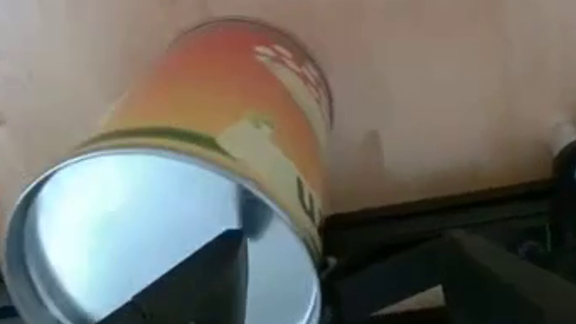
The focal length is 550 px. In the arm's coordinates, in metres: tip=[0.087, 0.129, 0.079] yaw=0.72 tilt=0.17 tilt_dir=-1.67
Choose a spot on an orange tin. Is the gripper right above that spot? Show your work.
Orange tin: pixel (194, 221)
Going straight down, the gripper lands at: (368, 100)
Gap right in the image ~ -0.035 m
Gap up in the image ~ 0.003 m
Image right, in the arm's axes = (cos(yaw), sin(yaw)) = (cos(0.72), sin(0.72)) = (0.752, 0.659)
Image up, in the arm's axes = (-sin(yaw), cos(yaw)) = (-0.659, 0.752)
Move = gap right * image right + gap up * image up = -0.035 * (0.752, 0.659) + 0.003 * (-0.659, 0.752) = (-0.028, -0.021) m
Goal = tip + move = (0.087, 0.129) + (-0.028, -0.021) = (0.059, 0.108) m
Distance to move = sqrt((-0.028)**2 + (-0.021)**2) = 0.035 m
Lined up (within 0.02 m)? 0.035 >= 0.02, so no
